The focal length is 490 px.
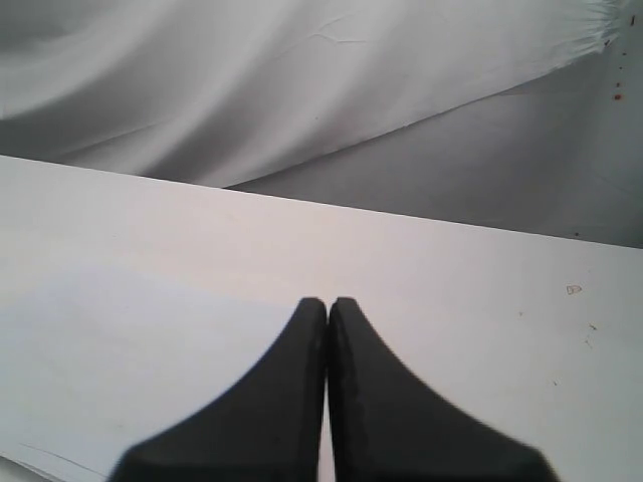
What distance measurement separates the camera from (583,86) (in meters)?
0.87

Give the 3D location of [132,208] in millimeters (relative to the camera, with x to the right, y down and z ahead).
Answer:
(-298, -21, 786)

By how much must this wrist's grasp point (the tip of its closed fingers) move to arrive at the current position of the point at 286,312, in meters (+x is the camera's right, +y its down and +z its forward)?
(-0.037, 0.062, 0.397)

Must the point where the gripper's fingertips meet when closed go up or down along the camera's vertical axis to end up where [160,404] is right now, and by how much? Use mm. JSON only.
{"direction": "down", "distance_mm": 114}

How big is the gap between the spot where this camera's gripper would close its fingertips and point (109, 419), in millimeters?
339

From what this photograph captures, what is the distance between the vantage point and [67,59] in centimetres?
117.1

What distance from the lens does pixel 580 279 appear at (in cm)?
57.5

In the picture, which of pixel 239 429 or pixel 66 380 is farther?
pixel 66 380

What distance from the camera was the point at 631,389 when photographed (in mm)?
416

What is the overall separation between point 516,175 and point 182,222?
626 mm

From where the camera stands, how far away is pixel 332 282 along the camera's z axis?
22.58 inches

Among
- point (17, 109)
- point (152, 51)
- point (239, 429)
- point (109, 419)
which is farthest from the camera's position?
point (17, 109)

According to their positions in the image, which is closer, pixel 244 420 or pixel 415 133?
pixel 244 420

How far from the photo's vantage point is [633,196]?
3.005 ft

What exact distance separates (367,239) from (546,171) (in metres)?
0.46

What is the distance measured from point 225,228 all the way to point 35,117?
0.82m

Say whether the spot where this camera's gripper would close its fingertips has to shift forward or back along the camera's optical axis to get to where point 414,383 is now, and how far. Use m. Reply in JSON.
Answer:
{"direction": "back", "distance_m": 0.041}

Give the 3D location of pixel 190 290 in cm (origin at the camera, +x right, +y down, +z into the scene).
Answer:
(-14.7, 7.8, 55.9)

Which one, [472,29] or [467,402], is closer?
[467,402]

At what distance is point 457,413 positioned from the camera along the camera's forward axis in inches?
2.73

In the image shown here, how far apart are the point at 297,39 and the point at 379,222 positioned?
1.479ft

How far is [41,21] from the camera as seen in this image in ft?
3.83

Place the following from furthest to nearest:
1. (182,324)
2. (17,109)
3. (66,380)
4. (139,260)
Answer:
(17,109) → (139,260) → (182,324) → (66,380)

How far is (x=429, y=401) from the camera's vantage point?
7.2 cm

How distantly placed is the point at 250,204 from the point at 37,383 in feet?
1.41

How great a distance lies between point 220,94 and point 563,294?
775 mm

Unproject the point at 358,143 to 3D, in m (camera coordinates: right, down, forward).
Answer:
(0.077, -0.161, 1.018)
